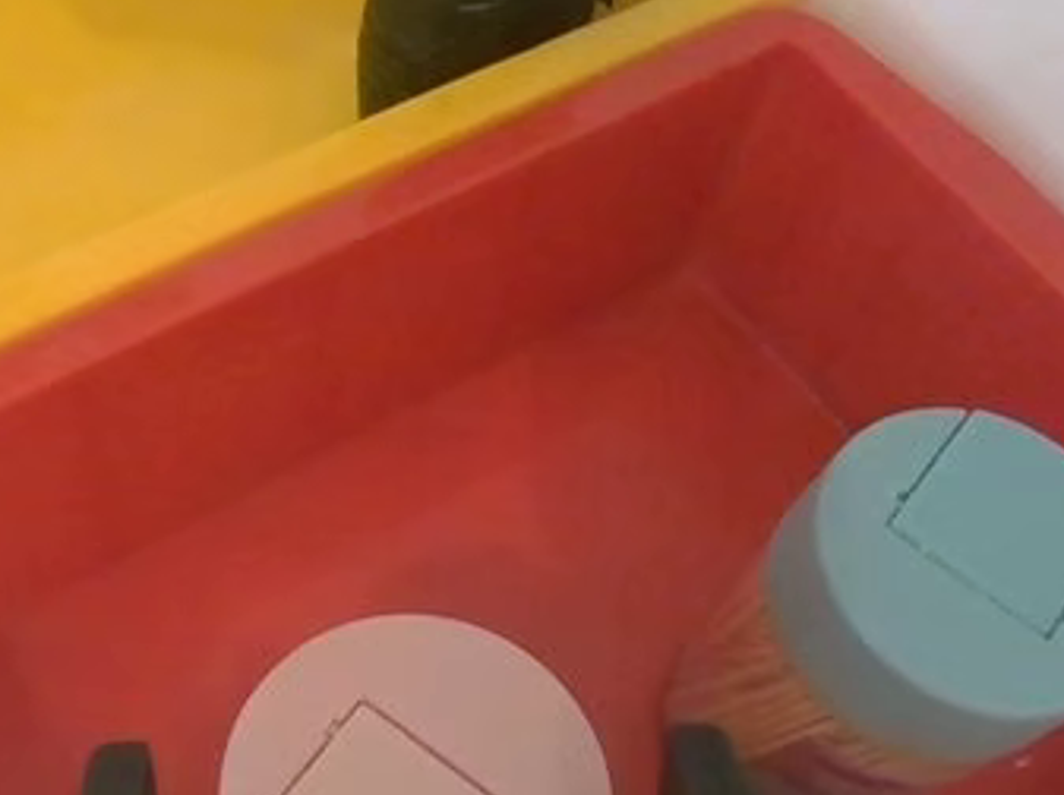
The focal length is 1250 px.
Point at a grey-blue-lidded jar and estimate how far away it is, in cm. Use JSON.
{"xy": [945, 604], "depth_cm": 16.9}
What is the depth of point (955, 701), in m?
0.164
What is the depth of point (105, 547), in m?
0.241
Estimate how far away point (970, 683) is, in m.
0.165
